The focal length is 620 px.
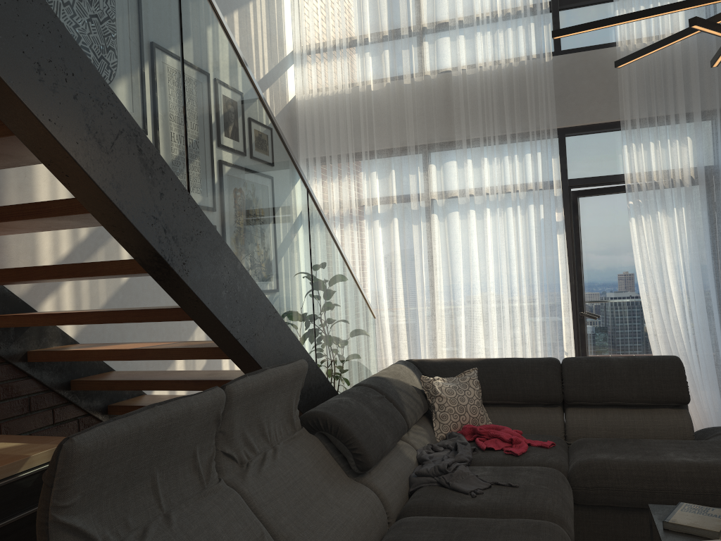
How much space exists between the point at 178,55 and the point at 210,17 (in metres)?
0.31

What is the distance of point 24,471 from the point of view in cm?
209

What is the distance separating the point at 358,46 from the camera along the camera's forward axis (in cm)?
561

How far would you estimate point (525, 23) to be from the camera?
5.20 metres

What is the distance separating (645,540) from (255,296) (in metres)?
2.00

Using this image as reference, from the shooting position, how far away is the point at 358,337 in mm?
3730

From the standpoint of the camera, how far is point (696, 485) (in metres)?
2.66

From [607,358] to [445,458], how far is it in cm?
129

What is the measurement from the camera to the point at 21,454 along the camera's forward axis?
2.13 metres

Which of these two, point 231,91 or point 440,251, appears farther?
point 440,251

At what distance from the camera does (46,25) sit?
4.88 feet

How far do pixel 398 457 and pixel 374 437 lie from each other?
278mm

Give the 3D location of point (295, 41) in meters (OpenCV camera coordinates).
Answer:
(-0.62, -2.17, 5.90)

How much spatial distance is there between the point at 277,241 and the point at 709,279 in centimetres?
362

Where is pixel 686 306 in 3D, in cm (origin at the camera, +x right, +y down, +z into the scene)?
(248, 28, 474)

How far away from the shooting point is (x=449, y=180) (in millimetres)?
5521

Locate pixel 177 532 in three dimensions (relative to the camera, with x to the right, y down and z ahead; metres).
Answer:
(-0.46, 0.66, 1.58)

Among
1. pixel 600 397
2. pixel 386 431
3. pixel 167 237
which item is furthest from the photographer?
pixel 600 397

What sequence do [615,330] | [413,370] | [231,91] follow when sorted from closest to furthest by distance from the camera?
[231,91], [413,370], [615,330]

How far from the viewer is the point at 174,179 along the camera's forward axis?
6.41 ft

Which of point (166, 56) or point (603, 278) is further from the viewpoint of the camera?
point (603, 278)

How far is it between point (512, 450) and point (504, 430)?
9.7 inches

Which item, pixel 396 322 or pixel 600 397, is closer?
pixel 600 397
